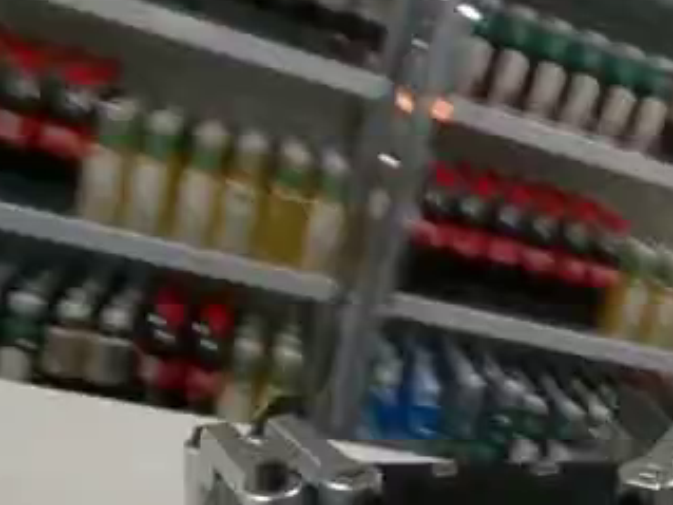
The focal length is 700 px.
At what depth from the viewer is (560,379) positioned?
1506mm

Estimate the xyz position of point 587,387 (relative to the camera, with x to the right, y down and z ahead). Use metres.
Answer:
(0.550, 0.297, 1.471)

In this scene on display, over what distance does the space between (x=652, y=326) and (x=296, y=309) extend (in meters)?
0.717

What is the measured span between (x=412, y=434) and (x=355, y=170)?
19.66 inches

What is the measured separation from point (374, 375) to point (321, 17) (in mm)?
641

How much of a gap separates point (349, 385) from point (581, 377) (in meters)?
0.631

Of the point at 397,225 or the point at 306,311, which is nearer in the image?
the point at 397,225

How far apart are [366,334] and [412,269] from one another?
179mm

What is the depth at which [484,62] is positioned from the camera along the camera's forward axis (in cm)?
122.2

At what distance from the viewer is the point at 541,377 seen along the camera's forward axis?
1468 mm

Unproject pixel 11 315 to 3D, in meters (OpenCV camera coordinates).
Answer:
(-0.519, 0.101, 1.219)

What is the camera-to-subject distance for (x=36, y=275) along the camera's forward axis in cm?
133.1

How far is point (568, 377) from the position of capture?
151.7 cm

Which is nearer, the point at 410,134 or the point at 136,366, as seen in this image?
the point at 410,134

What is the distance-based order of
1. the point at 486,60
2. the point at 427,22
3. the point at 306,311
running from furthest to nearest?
1. the point at 306,311
2. the point at 486,60
3. the point at 427,22

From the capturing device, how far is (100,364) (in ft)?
4.014

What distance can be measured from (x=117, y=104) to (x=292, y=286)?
0.412 m

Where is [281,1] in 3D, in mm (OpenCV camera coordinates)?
(-90, -429, 1199)

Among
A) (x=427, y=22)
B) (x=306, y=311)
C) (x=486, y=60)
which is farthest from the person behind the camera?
(x=306, y=311)

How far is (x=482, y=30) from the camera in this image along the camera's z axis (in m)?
1.219

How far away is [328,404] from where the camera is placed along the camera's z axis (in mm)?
1202

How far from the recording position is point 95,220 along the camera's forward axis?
3.928 feet
